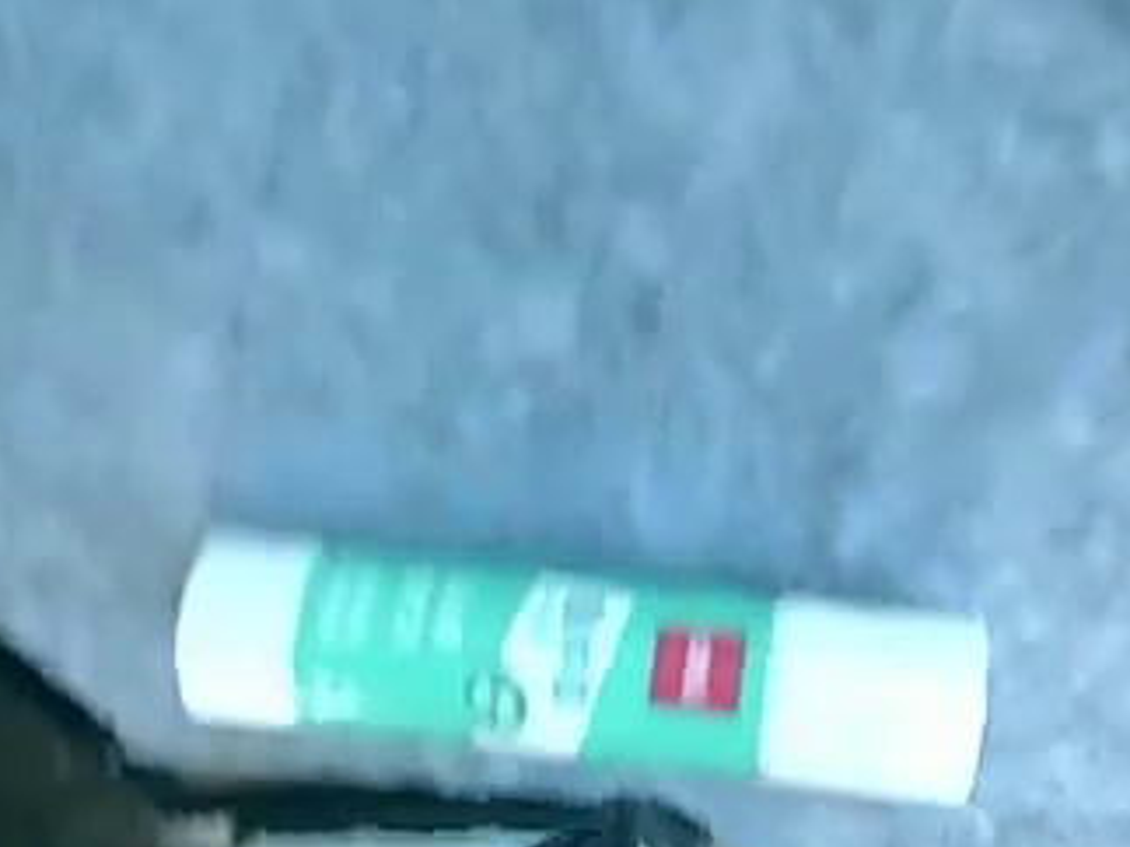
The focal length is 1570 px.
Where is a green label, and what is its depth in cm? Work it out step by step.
Pixel: (582, 673)
Endpoints: (294, 637), (764, 686)
Apparent size = √((764 - 294)² + (686 - 637)²) = 473 px
True size ≈ 4.9 cm
Distance from the camera = focal length · true size / apparent size = 1570 · 4.9 / 473 = 16.3 cm
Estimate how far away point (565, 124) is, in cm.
14.3
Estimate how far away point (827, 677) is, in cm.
16.1
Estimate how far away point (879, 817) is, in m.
0.189
